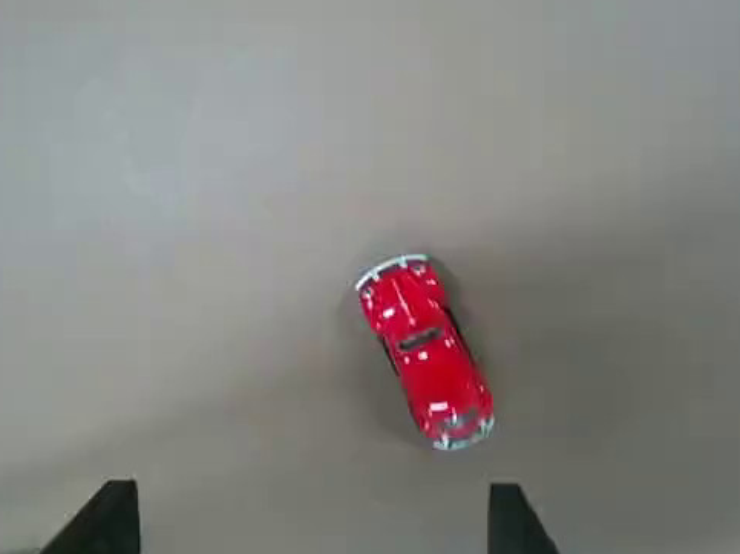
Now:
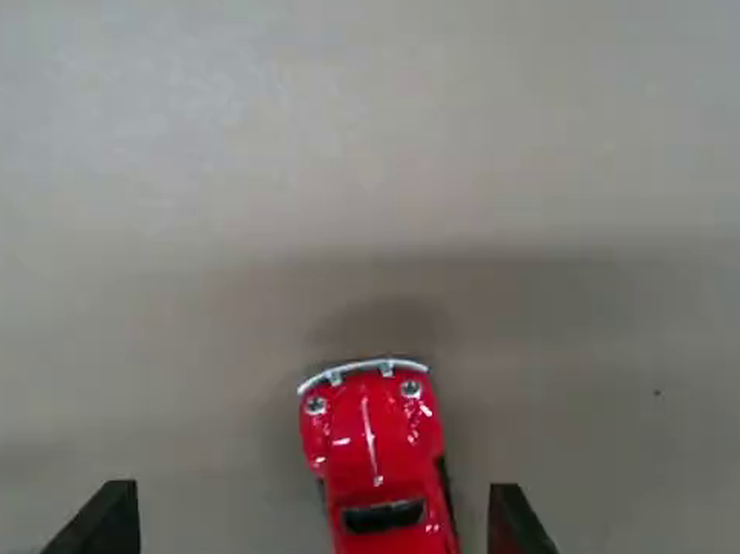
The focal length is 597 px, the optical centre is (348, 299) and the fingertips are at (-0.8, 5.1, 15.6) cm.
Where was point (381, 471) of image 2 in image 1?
[414, 317]
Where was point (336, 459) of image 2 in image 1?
[387, 321]
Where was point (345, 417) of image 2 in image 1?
[386, 295]
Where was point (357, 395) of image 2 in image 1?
[390, 281]
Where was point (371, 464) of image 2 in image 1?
[407, 316]
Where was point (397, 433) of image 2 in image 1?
[417, 295]
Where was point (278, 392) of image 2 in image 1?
[344, 296]
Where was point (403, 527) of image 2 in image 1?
[432, 343]
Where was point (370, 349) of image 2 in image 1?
[390, 252]
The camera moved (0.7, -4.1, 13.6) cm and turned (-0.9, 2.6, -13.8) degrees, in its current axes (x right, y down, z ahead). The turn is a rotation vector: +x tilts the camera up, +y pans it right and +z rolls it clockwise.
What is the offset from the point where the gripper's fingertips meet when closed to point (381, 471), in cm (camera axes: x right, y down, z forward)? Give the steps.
Same point in image 1: (414, 317)
Lens distortion: small
With the camera's turn undone = (414, 317) rotated by (0.9, -2.6, 13.8) degrees = (382, 320)
Shift in y = 320 - 471 = -151 px
Pixels from centre = 320 - 299 = 21 px
Depth = (focal length * move down - pixels from centre * move ahead) / shift = (597 * (-4.1) - 21 * 13.6) / (-151) = (-2447.7 - 285.6) / (-151) = -2733.3 / (-151) = 18.1 cm
Right of the camera = (x - centre x) * depth / focal length = (381 - 348) * 18.1 / 597 = 1.0 cm
Down from the camera = (y - centre y) * depth / focal length = (471 - 299) * 18.1 / 597 = 5.2 cm
From the fingertips = (right, down, depth) - fingertips = (1.0, 5.2, 18.1) - (-0.8, 5.1, 15.6) = (1.8, 0.1, 2.5) cm
Between the fingers? no
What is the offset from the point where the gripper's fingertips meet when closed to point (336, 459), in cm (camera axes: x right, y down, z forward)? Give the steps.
Same point in image 1: (387, 321)
Lens distortion: small
With the camera's turn undone = (387, 321) rotated by (0.9, -2.6, 13.8) degrees = (355, 317)
Shift in y = 317 - 459 = -142 px
Pixels from centre = 317 - 299 = 18 px
Depth = (focal length * move down - pixels from centre * move ahead) / shift = (597 * (-4.1) - 18 * 13.6) / (-142) = (-2447.7 - 244.8) / (-142) = -2692.5 / (-142) = 19.0 cm
Right of the camera = (x - centre x) * depth / focal length = (336 - 348) * 19.0 / 597 = -0.4 cm
Down from the camera = (y - centre y) * depth / focal length = (459 - 299) * 19.0 / 597 = 5.1 cm
From the fingertips = (right, down, depth) - fingertips = (-0.4, 5.1, 19.0) - (-0.8, 5.1, 15.6) = (0.4, 0.0, 3.4) cm
Between the fingers? no
